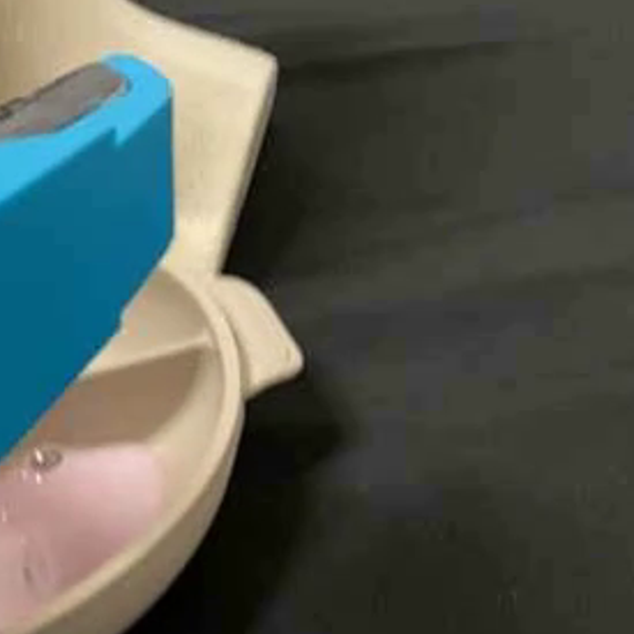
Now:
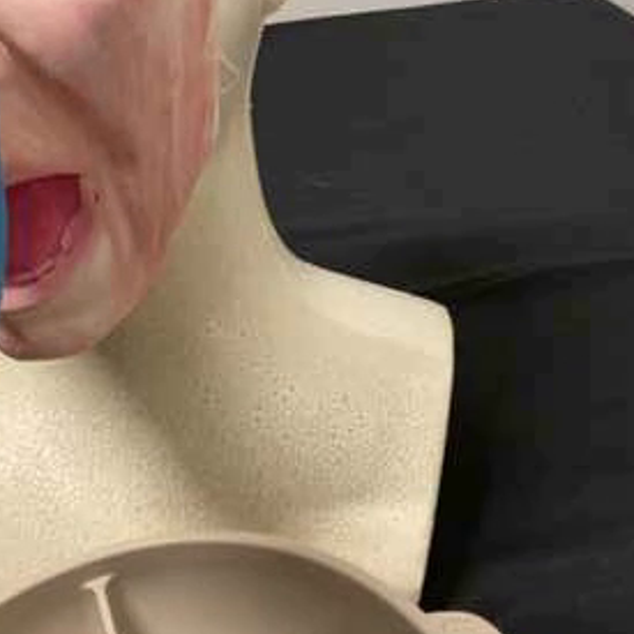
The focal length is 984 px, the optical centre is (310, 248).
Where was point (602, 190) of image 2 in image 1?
out of view
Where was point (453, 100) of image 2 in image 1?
out of view
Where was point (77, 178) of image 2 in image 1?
out of view
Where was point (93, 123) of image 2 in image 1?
out of view
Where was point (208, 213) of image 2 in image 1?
out of view
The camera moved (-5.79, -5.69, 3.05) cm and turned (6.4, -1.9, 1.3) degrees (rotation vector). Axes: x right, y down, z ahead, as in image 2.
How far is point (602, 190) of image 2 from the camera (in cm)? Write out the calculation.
Same point in image 1: out of view, so can't triangulate
Estimated depth ≈ 57.9 cm
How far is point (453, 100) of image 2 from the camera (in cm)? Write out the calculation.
Same point in image 1: out of view, so can't triangulate
Estimated depth ≈ 72.1 cm
